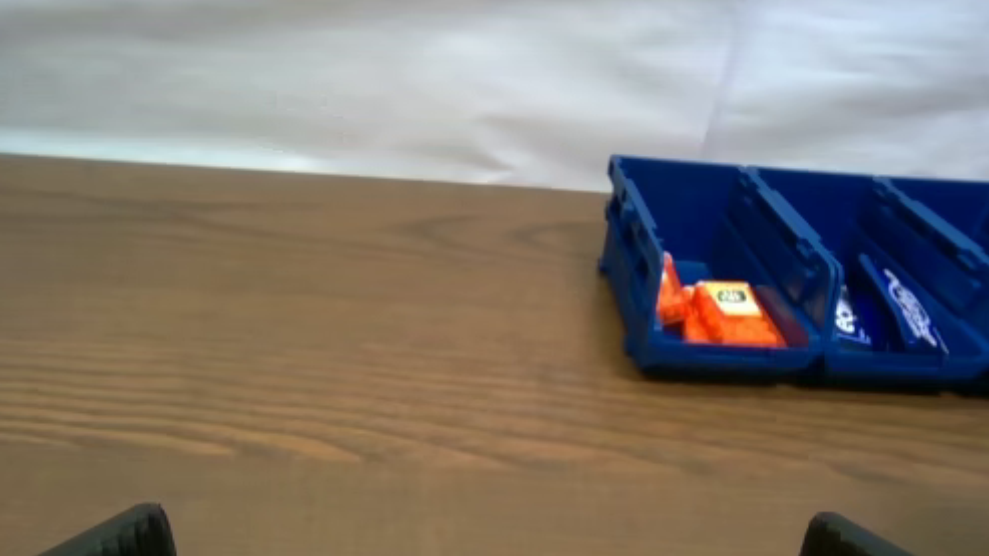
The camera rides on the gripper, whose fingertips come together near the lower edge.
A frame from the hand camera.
Does the end effector have to travel left to line up with the blue tray @ (717, 219)? Yes or no?
no

